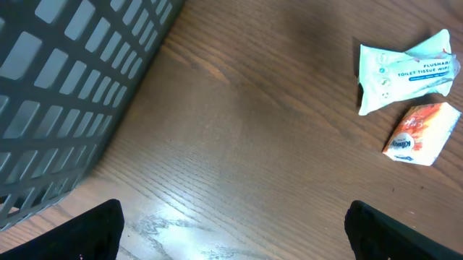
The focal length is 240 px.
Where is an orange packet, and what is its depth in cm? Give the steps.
Position in the image: (421, 133)
Edge pixels: (404, 162), (439, 103)
Size in pixels = sqrt((439 - 404)^2 + (162 - 103)^2) = 69 px
Physical size: about 7.7 cm
Distance = focal length * physical size / size in pixels = 240 * 7.7 / 69 = 26.8 cm
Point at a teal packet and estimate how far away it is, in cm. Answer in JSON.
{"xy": [405, 68], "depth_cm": 27.5}
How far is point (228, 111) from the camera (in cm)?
31.1
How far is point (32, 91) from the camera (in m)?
0.142
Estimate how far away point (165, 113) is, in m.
0.310
